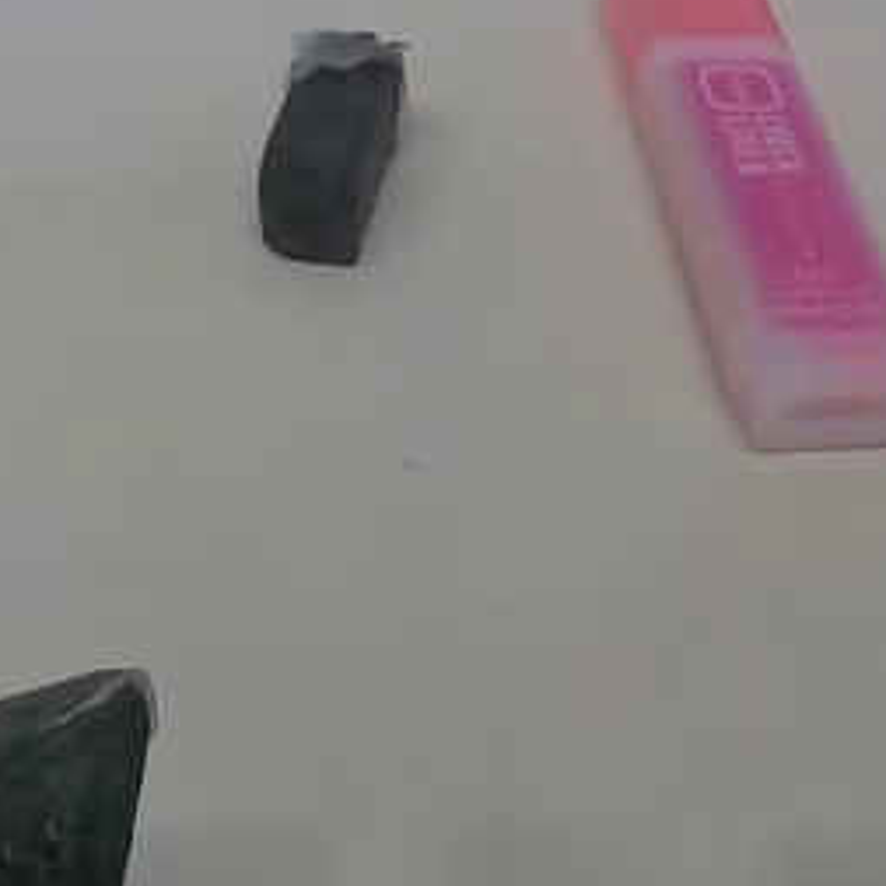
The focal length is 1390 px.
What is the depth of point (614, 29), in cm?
22.9
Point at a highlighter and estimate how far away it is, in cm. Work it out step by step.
Pixel: (768, 183)
Edges: (666, 224), (839, 159)
Span in the image = sqrt((839 - 666)^2 + (224 - 159)^2) = 185 px
Physical span ≈ 2.6 cm
Distance from the camera = focal length * physical span / span in the image = 1390 * 2.6 / 185 = 19.5 cm
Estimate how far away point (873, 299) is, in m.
0.18
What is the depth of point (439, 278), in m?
0.20
